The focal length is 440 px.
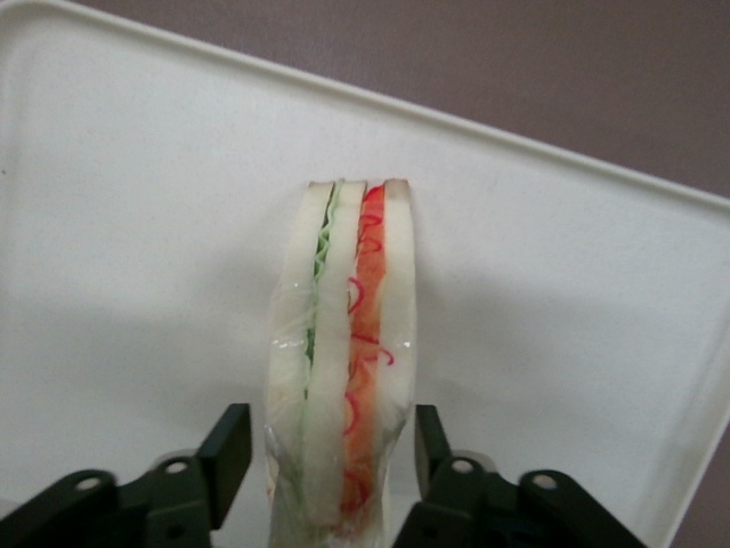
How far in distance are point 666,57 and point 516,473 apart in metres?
0.210

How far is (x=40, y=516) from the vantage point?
0.094 meters

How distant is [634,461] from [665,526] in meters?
0.042

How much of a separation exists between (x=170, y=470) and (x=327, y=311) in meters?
0.066

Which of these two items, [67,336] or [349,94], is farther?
[67,336]

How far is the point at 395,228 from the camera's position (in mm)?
178

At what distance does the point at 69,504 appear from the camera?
0.319 ft

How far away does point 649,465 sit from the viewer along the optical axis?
231 mm

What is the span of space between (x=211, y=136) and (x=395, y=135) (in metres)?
0.083

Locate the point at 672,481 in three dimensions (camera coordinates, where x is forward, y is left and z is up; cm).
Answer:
(23.2, -16.1, -10.6)

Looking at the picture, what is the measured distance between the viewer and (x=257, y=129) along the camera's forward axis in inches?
7.81

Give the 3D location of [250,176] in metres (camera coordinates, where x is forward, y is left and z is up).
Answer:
(0.202, 0.054, 0.047)

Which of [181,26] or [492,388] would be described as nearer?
[181,26]

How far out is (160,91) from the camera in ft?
0.640

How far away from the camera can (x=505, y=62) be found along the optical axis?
0.636 ft

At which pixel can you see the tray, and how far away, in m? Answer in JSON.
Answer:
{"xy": [137, 171], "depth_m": 0.202}

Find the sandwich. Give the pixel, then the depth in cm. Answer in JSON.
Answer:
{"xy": [342, 365], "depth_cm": 14.1}

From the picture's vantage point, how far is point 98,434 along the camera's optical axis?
0.744 ft
